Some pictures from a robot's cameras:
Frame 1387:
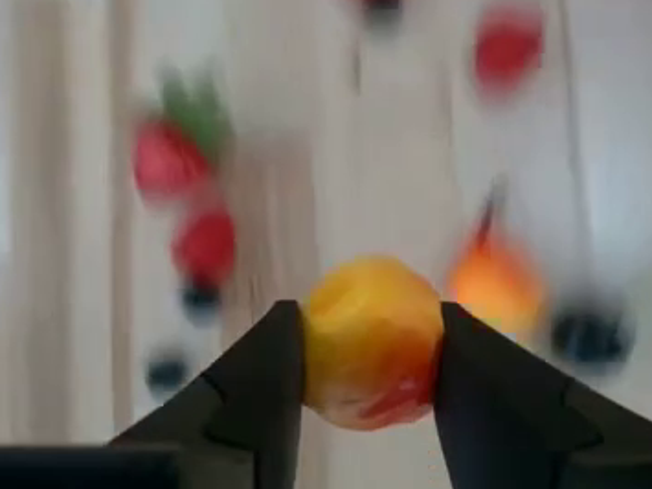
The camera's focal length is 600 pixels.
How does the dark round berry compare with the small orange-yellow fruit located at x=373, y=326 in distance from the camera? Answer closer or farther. farther
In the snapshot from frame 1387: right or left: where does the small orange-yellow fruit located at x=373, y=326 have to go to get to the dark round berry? right
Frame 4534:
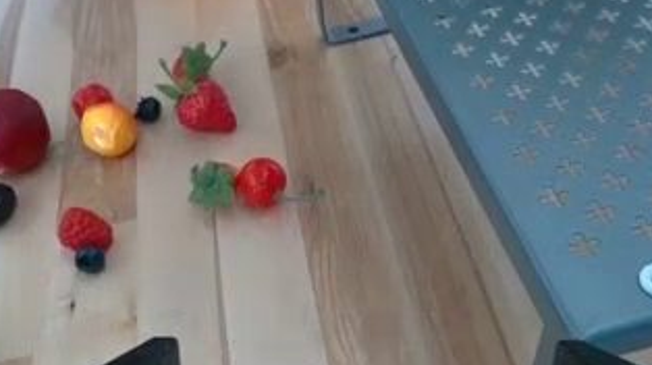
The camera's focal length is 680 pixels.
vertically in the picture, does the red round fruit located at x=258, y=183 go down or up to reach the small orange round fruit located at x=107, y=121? up
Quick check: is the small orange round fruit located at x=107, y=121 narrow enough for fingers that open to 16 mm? no
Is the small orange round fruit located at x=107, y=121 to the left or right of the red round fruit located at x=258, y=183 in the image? left
